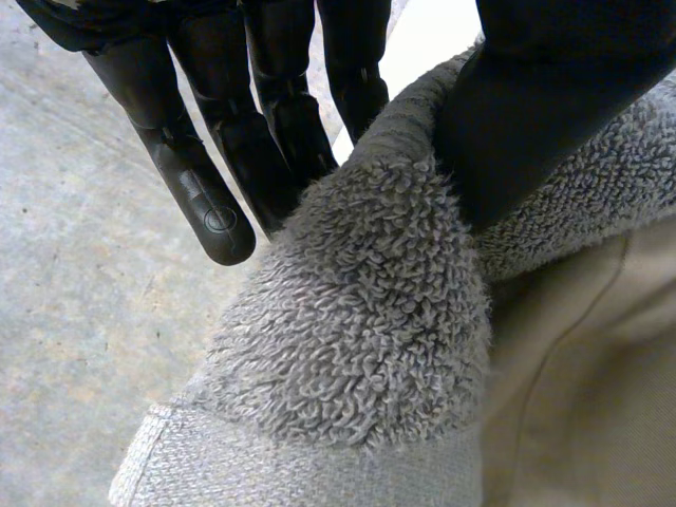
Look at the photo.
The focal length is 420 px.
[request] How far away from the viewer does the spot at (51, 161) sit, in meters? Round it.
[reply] 0.53
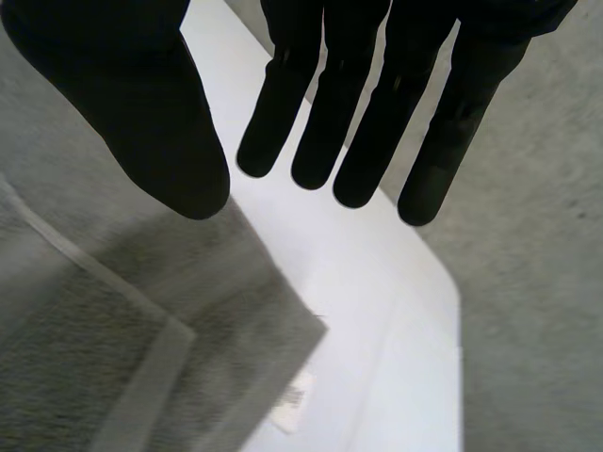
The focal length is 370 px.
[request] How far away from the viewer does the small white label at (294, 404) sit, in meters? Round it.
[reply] 0.24
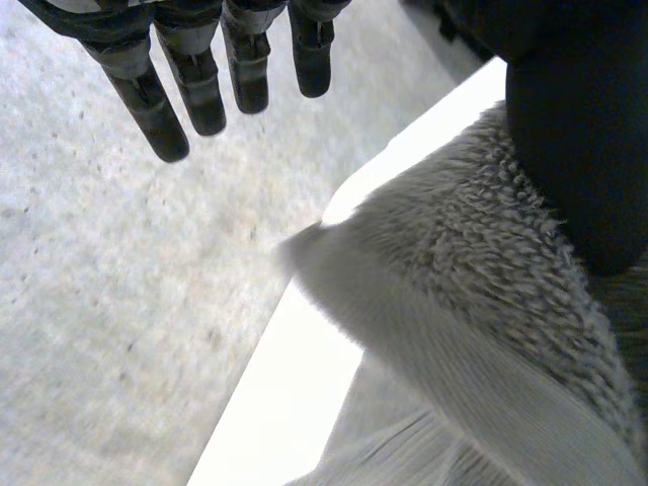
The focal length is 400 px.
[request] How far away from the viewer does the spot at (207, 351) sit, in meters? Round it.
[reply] 0.62
